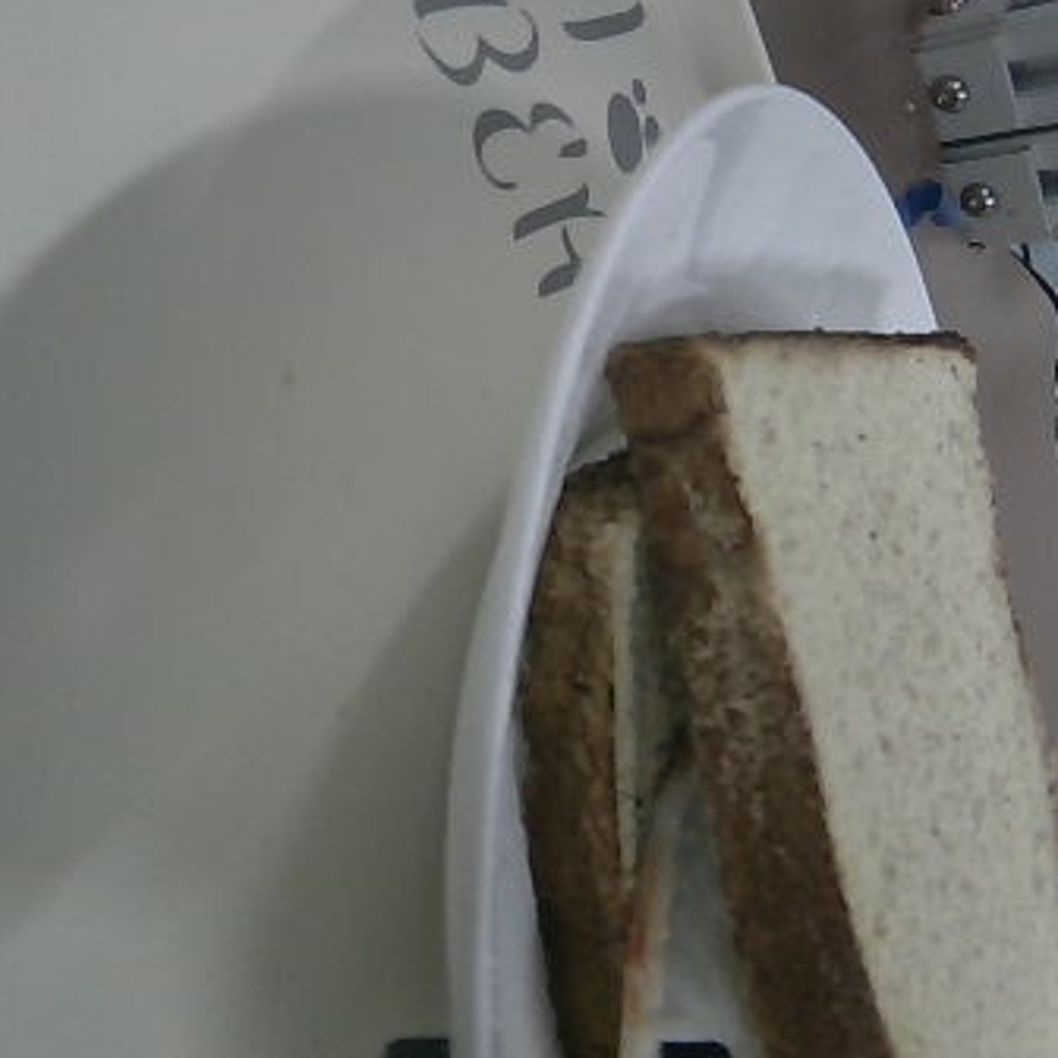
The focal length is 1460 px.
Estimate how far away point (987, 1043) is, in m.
0.189
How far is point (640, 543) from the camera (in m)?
0.174
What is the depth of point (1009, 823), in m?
0.215
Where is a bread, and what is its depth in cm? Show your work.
Pixel: (599, 719)
Edge pixels: (524, 773), (662, 773)
Apparent span = 662 − 524 = 138 px
True span ≈ 1.6 cm
Depth = focal length × true span ÷ apparent span = 1460 × 1.6 ÷ 138 = 16.9 cm
